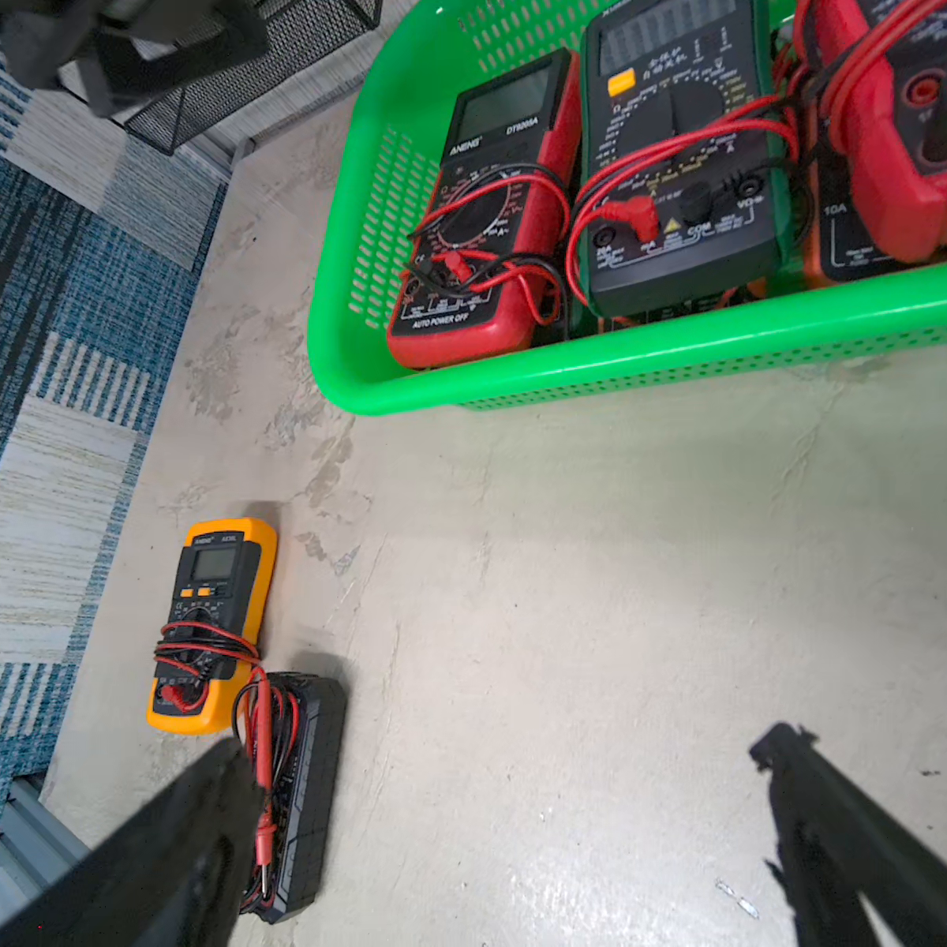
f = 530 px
### I want to know the distance between the gripper fingertips and the black multimeter near (293, 787). (in millimetres) Format: JSON
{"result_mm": 279}

### Is the yellow multimeter near (211, 616) left or right of the gripper, and by how much in millimetres? Format: JSON Use signs: + is left.
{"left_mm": 216}

### What's the camera depth reading for the yellow multimeter near (211, 616) in millimetres? Format: JSON
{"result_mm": 384}

